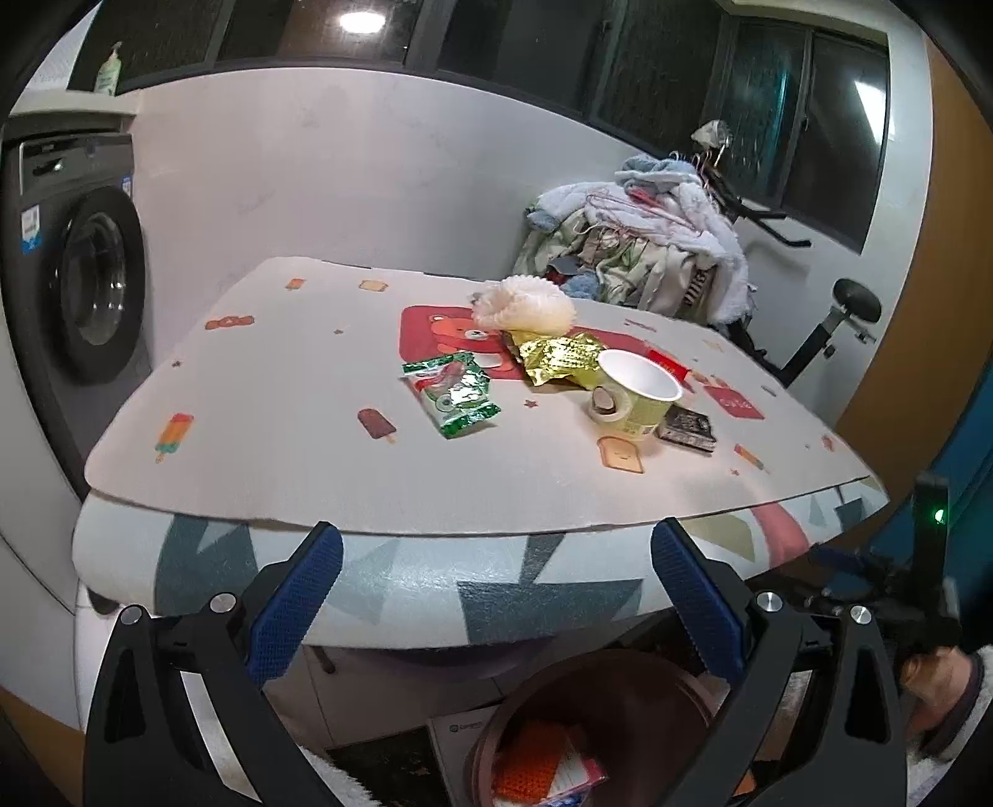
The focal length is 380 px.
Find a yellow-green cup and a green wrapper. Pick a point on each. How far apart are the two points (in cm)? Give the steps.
Yellow-green cup: at (632, 396), depth: about 31.3 cm
Green wrapper: at (450, 385), depth: about 31.9 cm
Difference in the image plane: about 15.6 cm
Depth difference = 31.9 - 31.3 = 0.6 cm
Distance = sqrt(difference in the image plane^2 + depth difference^2) = sqrt(15.6^2 + 0.6^2) = 15.6 cm
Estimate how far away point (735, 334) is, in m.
1.07
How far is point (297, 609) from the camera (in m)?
0.08
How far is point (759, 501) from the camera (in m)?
0.31
